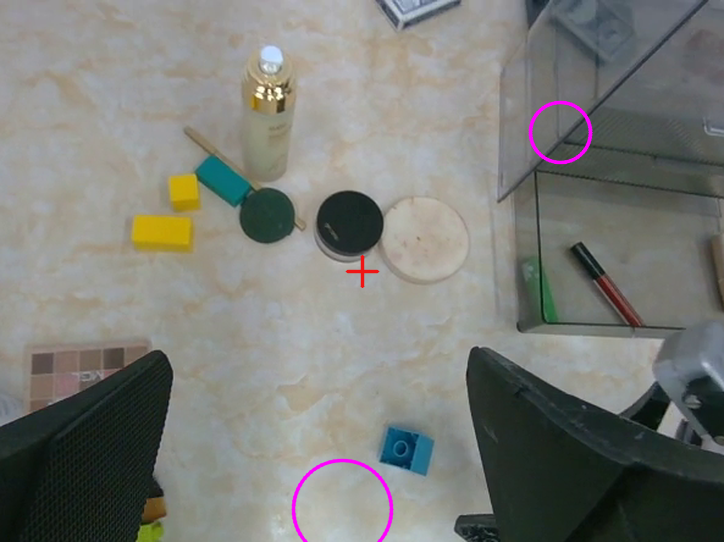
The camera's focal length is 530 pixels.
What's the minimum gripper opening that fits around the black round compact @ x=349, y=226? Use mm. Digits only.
68
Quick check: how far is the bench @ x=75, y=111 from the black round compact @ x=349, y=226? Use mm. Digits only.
292
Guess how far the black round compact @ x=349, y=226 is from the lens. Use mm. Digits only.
482
